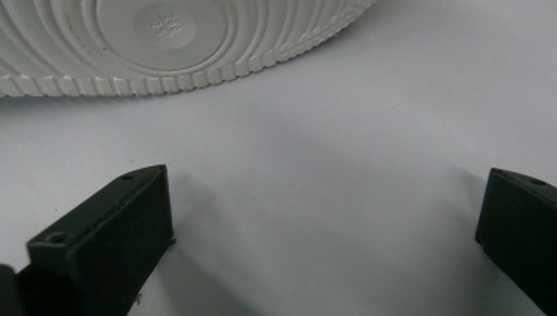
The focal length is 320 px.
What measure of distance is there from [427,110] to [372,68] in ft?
0.09

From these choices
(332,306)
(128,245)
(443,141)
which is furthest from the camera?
(443,141)

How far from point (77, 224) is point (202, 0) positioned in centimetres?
7.0

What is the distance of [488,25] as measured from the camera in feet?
0.44

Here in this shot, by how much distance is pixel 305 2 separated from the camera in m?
0.11

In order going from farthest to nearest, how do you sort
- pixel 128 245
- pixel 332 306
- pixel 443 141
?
1. pixel 443 141
2. pixel 332 306
3. pixel 128 245

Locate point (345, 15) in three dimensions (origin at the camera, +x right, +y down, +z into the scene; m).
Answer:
(0.026, -0.054, 0.120)

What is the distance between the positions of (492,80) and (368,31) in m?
0.05

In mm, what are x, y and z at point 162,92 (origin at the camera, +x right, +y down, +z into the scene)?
(-44, -25, 123)

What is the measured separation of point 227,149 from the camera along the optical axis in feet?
0.37

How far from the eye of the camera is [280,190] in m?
0.11

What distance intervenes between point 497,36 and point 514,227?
99 millimetres

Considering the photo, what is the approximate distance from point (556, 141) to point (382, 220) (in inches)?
2.77

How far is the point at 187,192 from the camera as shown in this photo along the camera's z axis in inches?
4.23

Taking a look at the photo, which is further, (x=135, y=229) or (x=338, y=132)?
(x=338, y=132)

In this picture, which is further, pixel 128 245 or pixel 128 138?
pixel 128 138

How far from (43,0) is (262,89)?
69mm

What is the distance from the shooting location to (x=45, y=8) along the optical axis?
0.279ft

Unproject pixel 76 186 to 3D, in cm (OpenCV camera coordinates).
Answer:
(-5.9, 0.8, 9.5)

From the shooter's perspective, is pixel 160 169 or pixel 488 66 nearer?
pixel 160 169

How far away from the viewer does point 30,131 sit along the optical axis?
0.401 feet

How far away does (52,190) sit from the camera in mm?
95

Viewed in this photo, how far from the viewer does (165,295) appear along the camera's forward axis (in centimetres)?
8.3
